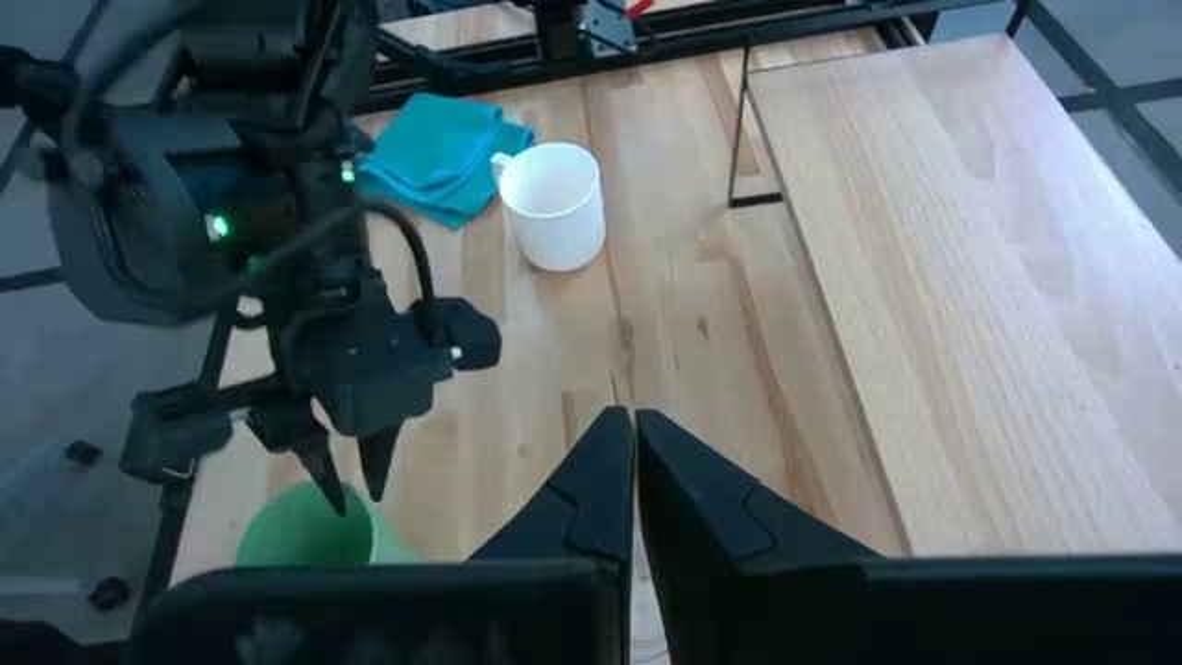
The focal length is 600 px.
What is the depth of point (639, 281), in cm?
55.4
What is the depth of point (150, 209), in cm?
20.6
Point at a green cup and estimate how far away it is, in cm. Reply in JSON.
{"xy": [298, 534], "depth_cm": 38.5}
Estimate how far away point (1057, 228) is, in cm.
35.9
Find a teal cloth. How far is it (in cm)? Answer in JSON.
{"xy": [425, 169], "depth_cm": 64.0}
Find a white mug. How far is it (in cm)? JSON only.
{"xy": [547, 178], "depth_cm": 53.7}
